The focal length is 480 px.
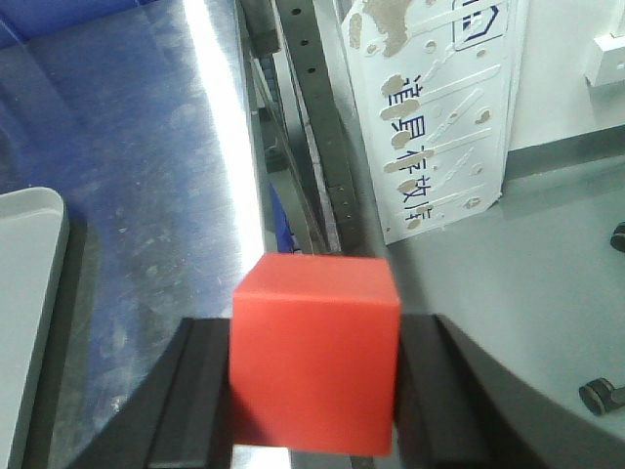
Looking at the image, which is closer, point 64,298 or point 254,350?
point 254,350

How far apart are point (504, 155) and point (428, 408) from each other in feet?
3.568

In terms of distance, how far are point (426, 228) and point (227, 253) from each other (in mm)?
982

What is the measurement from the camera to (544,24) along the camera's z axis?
0.857 meters

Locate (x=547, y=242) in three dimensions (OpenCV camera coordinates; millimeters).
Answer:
(542, 58, 1131)

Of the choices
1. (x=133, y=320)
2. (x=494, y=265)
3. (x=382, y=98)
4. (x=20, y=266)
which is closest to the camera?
(x=133, y=320)

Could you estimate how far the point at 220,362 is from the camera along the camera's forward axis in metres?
0.095

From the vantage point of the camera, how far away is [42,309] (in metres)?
0.283

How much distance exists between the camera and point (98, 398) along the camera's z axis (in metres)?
0.265

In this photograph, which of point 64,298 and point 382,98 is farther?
point 382,98

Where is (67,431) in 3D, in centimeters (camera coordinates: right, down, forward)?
(-13.1, 11.4, 25.8)

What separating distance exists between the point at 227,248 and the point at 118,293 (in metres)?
0.072

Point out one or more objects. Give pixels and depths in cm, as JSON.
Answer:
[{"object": "white panel", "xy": [439, 128], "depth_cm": 96.5}, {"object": "steel tabletop", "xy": [157, 195], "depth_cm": 34.1}, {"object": "red block", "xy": [314, 362], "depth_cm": 9.3}, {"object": "grey tray", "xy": [29, 294], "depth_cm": 31.1}]

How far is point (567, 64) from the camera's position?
942mm

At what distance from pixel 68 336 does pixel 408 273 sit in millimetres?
981

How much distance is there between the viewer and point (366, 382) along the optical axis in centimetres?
9.3

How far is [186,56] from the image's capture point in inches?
17.12

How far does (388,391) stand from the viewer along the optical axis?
0.093 meters
